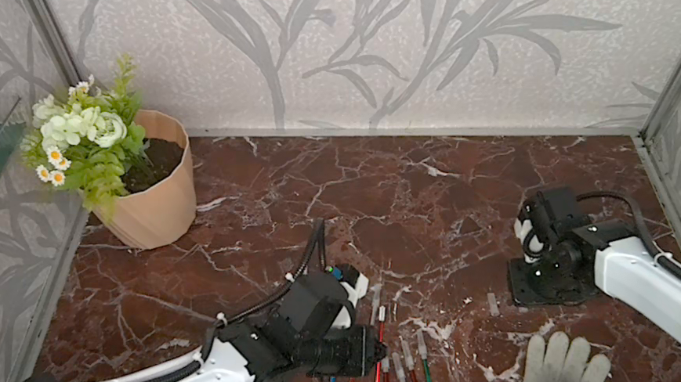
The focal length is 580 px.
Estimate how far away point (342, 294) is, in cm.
67.8
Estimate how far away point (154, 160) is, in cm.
102.6
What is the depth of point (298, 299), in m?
0.661
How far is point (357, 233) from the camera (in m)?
1.074
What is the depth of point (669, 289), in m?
0.552
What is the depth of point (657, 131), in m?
1.236
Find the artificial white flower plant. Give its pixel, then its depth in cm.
(87, 138), 80.4 cm
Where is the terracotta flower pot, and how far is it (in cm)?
(157, 207), 91.8 cm
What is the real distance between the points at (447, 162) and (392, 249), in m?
0.244
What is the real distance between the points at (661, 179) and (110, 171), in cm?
106.6
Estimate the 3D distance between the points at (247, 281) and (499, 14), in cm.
66.5
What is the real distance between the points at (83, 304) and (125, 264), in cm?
9.7
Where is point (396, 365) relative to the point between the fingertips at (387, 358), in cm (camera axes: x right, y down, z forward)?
1.9, 3.5, 7.9
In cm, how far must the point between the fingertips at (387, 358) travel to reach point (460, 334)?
17.5
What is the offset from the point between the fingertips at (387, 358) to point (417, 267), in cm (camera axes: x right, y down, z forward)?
6.6, -10.1, 20.0
